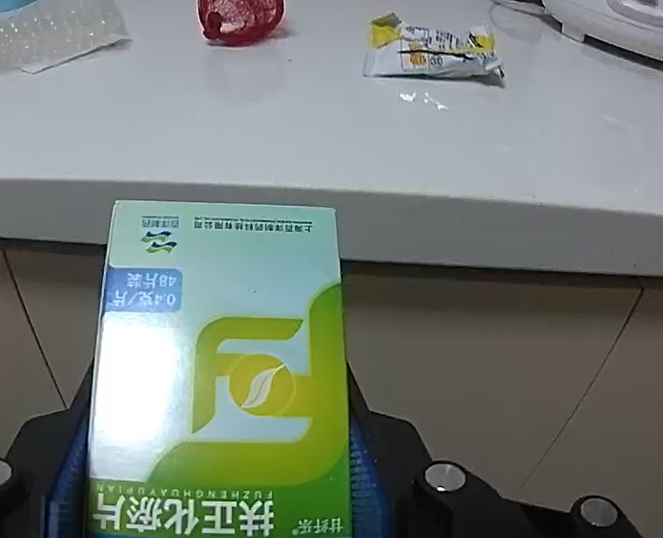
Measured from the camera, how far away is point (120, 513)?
0.080 meters

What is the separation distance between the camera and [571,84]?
1.237ft

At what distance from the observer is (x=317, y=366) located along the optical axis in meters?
0.099

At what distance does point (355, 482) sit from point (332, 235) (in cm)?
5.0

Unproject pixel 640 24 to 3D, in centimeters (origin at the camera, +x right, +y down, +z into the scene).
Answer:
(31.6, -22.5, 42.6)

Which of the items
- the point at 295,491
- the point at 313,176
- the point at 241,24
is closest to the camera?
the point at 295,491

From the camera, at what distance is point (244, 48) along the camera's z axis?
39.3 centimetres

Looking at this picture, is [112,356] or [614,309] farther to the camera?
[614,309]

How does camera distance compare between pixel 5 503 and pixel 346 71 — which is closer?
pixel 5 503

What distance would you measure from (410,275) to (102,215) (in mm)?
160

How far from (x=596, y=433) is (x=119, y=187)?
0.385m

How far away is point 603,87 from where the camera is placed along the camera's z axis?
0.384 meters

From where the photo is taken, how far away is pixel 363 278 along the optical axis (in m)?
0.286

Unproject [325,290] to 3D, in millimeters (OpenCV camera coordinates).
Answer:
(-1, 4, 106)

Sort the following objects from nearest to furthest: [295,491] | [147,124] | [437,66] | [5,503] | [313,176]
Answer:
[5,503]
[295,491]
[313,176]
[147,124]
[437,66]

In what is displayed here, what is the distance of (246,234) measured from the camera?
107mm

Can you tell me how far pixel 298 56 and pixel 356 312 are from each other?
0.652 ft

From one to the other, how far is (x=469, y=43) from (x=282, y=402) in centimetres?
36.7

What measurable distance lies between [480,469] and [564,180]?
0.845ft

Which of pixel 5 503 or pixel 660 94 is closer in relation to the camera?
pixel 5 503

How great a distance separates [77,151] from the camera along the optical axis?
9.85 inches

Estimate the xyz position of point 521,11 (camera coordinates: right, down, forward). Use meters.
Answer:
(0.252, -0.310, 0.591)

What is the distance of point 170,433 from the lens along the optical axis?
0.287 ft
